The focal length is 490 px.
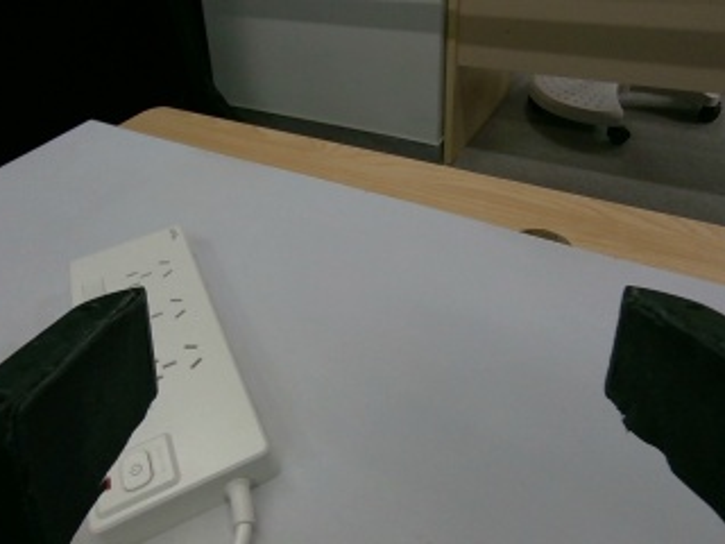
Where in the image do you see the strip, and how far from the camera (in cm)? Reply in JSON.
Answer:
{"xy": [184, 341], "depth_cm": 28.3}

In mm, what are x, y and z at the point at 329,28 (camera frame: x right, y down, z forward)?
(-100, -727, 1461)

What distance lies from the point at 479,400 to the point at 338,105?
1488 millimetres

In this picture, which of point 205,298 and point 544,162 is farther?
point 544,162

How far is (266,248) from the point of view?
0.383 metres

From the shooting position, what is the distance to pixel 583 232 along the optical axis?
15.76 inches

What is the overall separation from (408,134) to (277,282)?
132.6 centimetres

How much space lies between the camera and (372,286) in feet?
1.127

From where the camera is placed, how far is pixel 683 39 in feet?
3.770

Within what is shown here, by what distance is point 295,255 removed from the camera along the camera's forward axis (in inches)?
14.75

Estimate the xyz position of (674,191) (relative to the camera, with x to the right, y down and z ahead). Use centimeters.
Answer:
(86.0, -22.3, 140.3)

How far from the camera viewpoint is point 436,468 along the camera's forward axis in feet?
0.804

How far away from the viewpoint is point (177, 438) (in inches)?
9.32

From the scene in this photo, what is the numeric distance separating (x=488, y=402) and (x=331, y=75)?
1.473 metres

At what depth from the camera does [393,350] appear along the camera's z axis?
0.988 ft

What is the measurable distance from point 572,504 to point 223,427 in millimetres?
168

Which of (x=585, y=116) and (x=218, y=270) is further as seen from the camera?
(x=585, y=116)

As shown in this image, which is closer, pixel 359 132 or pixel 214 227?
pixel 214 227
